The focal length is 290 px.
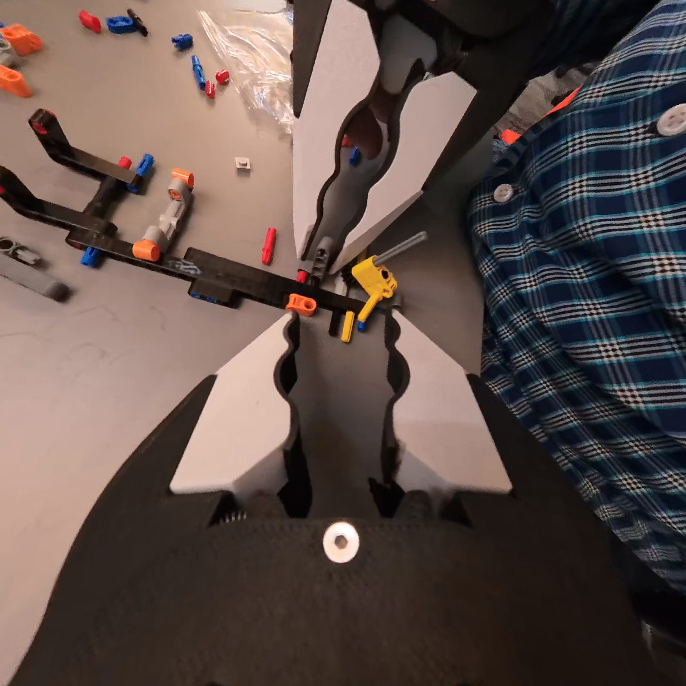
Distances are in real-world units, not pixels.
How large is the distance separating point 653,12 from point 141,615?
26.8 cm

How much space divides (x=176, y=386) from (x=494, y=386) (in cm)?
19.4

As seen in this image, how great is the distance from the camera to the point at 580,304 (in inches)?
5.36

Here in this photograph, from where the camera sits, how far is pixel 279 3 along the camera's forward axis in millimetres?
241

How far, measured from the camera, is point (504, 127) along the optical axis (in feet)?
5.427

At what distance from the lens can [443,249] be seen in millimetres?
211

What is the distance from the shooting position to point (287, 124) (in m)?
0.202

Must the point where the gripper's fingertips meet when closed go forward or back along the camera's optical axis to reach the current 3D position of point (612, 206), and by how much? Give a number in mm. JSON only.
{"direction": "back", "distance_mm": 33}

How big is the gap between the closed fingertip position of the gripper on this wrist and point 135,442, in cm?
10.9

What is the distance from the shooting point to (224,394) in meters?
0.085

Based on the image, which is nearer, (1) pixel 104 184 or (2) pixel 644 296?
(2) pixel 644 296

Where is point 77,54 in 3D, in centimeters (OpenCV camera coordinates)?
(-15.6, -17.0, 16.9)

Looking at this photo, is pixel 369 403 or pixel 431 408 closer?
pixel 431 408

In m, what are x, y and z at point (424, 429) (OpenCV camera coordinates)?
(0.021, 0.022, 0.074)

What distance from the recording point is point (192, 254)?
147mm

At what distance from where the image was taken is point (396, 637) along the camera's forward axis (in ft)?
0.130

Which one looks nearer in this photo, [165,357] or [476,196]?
[165,357]

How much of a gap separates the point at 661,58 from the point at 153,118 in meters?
0.249

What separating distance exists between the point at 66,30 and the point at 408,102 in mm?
217

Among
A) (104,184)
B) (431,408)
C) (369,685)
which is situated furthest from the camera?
(104,184)

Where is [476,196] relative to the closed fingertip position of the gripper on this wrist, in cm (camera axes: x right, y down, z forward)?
(8.9, -8.2, 4.1)

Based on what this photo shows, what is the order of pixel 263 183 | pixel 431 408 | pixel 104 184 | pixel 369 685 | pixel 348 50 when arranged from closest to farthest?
pixel 369 685, pixel 431 408, pixel 348 50, pixel 104 184, pixel 263 183

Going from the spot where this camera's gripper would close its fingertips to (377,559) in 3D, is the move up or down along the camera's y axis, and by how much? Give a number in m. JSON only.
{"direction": "down", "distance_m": 0.051}

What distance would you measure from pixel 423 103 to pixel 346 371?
0.126 metres

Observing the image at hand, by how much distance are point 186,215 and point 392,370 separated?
145 millimetres

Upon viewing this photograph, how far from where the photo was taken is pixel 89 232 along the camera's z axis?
135 mm

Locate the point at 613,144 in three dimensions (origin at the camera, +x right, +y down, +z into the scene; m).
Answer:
(0.114, -0.084, 0.122)
